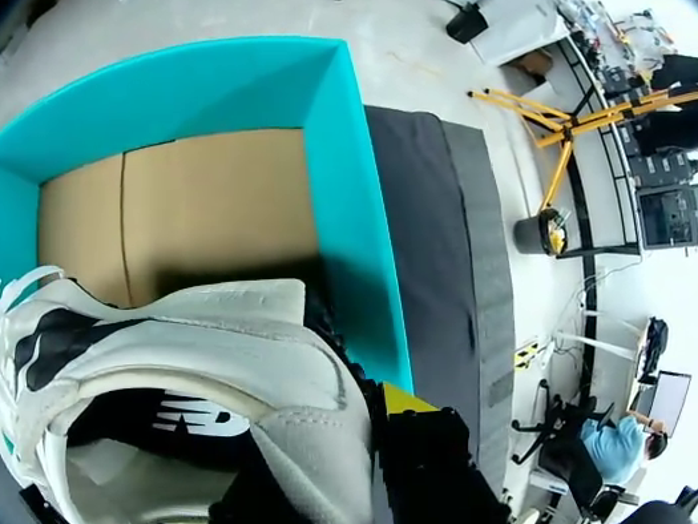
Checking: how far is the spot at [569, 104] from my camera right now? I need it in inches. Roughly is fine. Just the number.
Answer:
61
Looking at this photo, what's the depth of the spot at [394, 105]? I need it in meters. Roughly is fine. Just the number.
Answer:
1.26
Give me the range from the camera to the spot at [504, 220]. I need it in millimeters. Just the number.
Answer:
1464
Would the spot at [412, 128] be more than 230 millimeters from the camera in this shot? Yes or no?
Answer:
yes
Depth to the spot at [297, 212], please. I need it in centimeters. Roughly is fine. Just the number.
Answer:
28
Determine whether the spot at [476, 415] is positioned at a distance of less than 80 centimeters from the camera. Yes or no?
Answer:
yes
